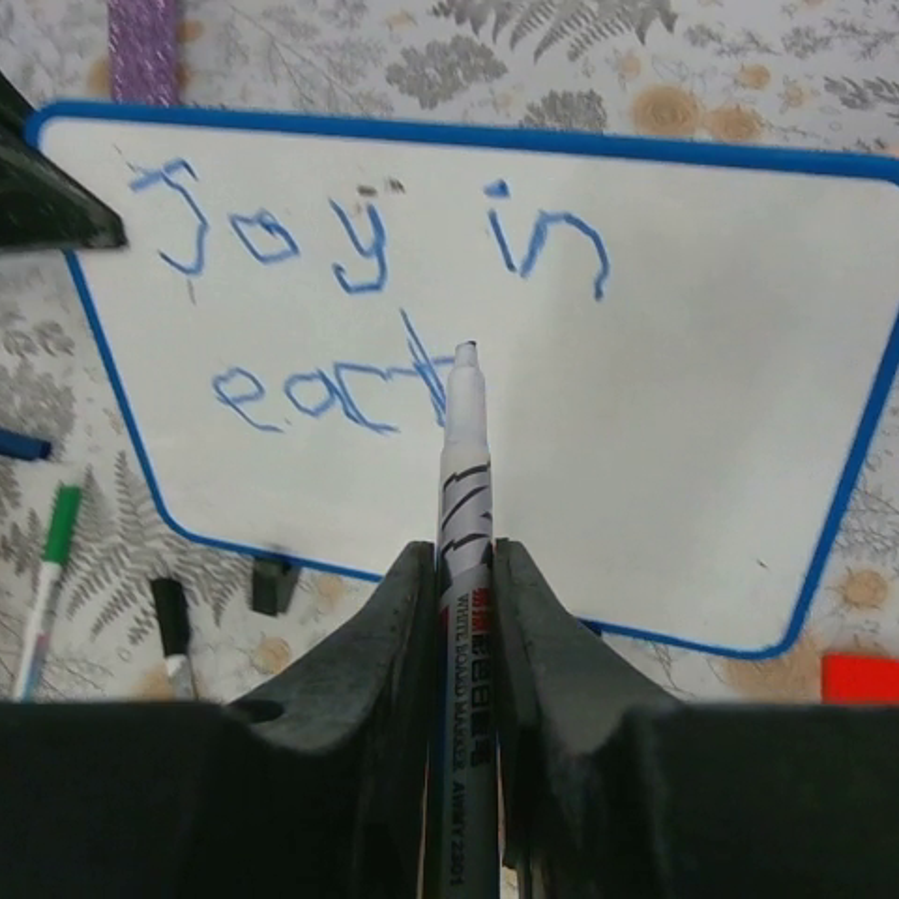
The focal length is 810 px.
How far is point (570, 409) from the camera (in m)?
0.289
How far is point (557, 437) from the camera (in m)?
0.299
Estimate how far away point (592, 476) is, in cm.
30.6
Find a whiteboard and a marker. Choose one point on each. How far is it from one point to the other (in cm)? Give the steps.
Whiteboard: pixel (678, 281), depth ≈ 24.7 cm
Marker: pixel (66, 501), depth ≈ 43.0 cm
Offset in the image plane ≈ 28.9 cm
Depth offset = 43.0 − 24.7 = 18.3 cm
Distance = √(offset in the image plane² + depth offset²) = √(28.9² + 18.3²) = 34.2 cm
